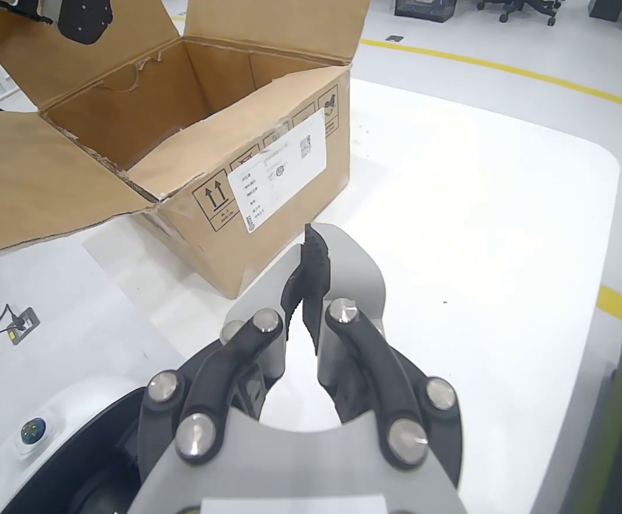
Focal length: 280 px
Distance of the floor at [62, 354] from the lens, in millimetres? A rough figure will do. 937
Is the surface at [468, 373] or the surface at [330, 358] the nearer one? surface at [330, 358]
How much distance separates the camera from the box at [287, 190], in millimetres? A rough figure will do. 301
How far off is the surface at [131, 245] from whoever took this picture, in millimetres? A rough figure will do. 389
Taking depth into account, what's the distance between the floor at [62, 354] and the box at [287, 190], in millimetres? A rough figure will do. 1140
